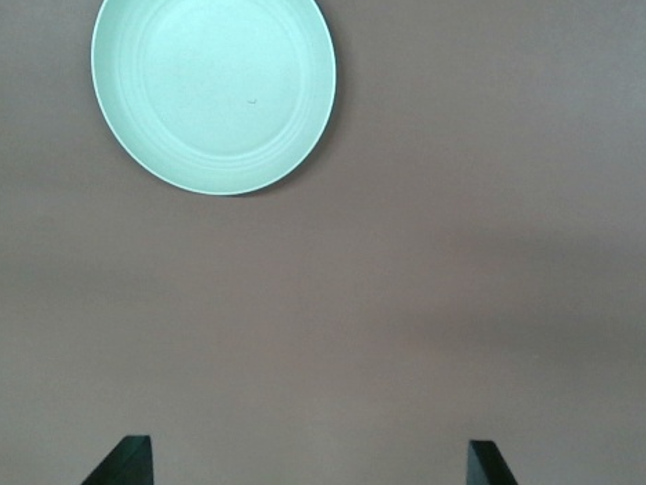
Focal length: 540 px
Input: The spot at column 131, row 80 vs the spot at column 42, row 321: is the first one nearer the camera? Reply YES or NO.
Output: YES
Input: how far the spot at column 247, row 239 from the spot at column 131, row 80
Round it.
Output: 7 inches
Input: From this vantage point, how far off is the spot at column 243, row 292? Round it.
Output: 23 inches
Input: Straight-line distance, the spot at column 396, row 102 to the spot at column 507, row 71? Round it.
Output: 4 inches
